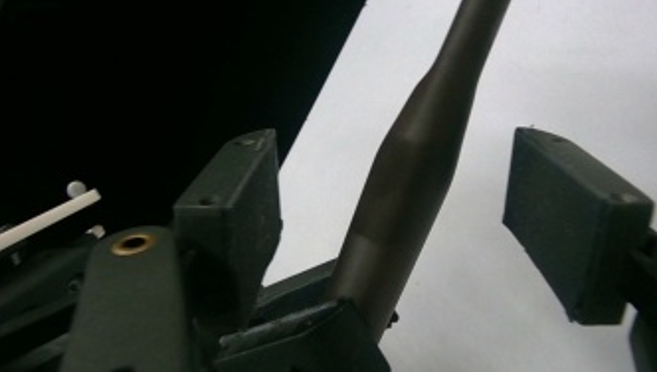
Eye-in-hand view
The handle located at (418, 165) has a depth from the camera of 9.9 centimeters.
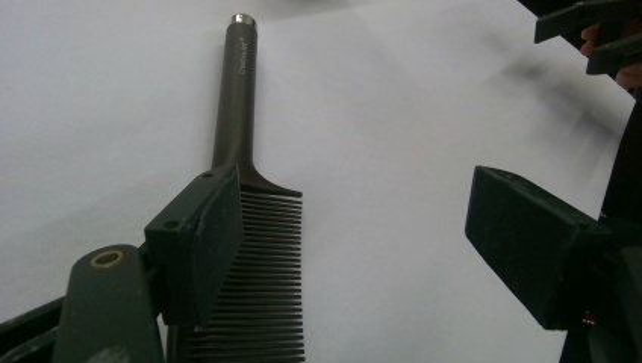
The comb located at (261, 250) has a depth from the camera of 14.6 centimeters.
